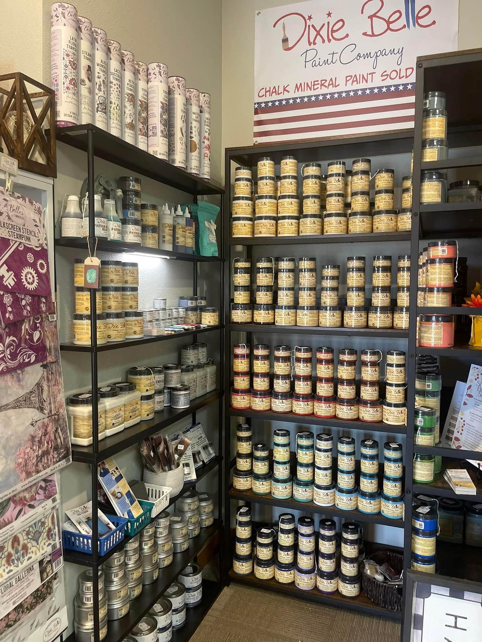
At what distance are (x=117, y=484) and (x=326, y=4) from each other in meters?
2.48

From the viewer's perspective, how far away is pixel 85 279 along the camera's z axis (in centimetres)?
146

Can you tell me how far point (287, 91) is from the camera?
2.55 m

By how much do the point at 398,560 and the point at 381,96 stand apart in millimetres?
2257

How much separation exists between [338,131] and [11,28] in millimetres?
1571

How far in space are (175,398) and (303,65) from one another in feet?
6.01

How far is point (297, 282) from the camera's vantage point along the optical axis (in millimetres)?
2568

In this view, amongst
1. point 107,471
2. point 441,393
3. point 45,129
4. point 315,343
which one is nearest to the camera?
point 45,129

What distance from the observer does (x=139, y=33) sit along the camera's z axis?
198cm

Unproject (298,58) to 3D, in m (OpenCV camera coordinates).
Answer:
(0.30, -1.38, 2.52)

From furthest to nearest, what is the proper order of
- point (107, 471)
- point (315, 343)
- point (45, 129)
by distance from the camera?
point (315, 343) → point (107, 471) → point (45, 129)

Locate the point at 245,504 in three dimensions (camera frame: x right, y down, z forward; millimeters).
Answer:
(22, 1025, 2689)

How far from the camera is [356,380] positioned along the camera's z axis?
8.02ft

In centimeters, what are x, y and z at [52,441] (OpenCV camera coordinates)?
(-57, 37, 146)

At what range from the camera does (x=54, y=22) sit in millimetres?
1431

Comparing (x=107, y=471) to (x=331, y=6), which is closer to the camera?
(x=107, y=471)

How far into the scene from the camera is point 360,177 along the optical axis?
6.88ft

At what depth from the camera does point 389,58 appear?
2.36m

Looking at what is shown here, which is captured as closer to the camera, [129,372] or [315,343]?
[129,372]

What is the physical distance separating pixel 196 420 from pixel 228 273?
2.68 ft

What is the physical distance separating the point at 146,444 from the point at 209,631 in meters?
0.91

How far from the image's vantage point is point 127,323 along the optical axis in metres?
1.70

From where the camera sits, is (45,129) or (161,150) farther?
(161,150)
